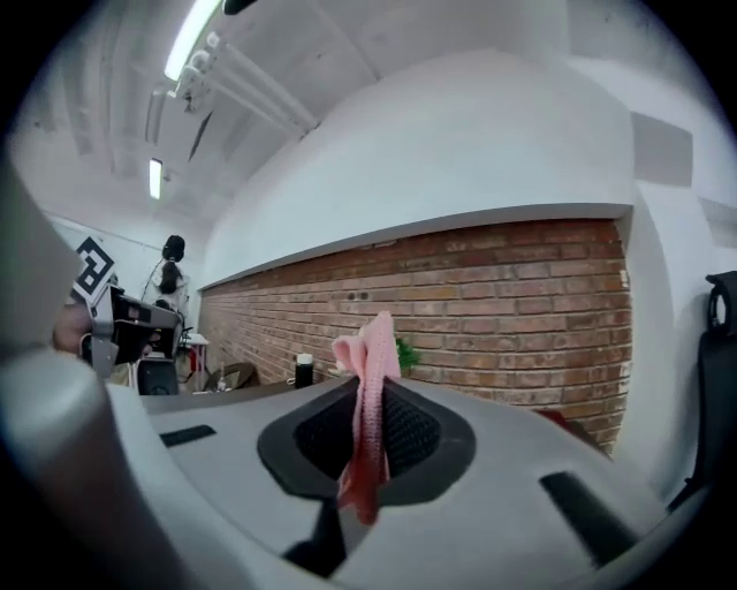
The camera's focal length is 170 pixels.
Query: Estimate how far from the lens point column 425, row 405 is.
A) 0.067 meters
B) 0.032 meters
C) 0.141 meters
D) 0.295 meters
Result: A)
Query: Checking: how far is point column 320, row 256 from my camera right now?
A) 0.977 meters
B) 0.512 meters
Result: A)
Query: Work out how far point column 228, row 317 is from the camera's viewpoint.
A) 1.665 meters
B) 3.588 meters
C) 7.732 meters
Result: A)
